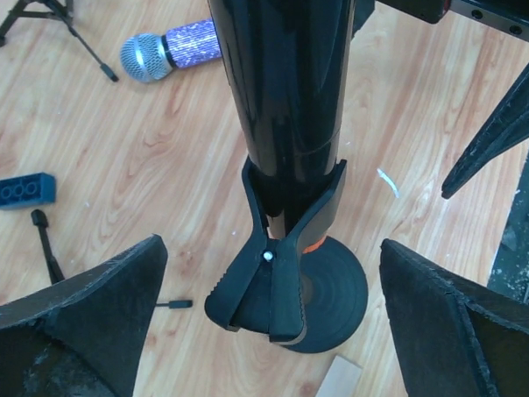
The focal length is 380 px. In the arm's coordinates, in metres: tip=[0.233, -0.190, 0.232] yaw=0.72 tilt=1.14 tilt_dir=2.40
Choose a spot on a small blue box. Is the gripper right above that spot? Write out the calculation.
Small blue box: at (25, 191)
Going straight down, the gripper lands at: (270, 245)
Offset right in the picture ≈ -0.323 m
Offset up in the picture ≈ 0.088 m
Picture right, in the arm's axes = (cos(yaw), sin(yaw)) = (cos(0.72), sin(0.72)) = (0.752, 0.659)
Picture up, in the arm's axes = (-sin(yaw), cos(yaw)) = (-0.659, 0.752)
Move = offset right × picture right + offset up × picture up = -0.323 × (0.752, 0.659) + 0.088 × (-0.659, 0.752) = (-0.301, -0.147) m
Goal = tip + move = (0.233, -0.190) + (-0.301, -0.147) = (-0.068, -0.337) m
Distance to move = √((-0.301)² + (-0.147)²) = 0.335 m
Lined up (within 0.02 m)? 0.335 ≥ 0.02, so no
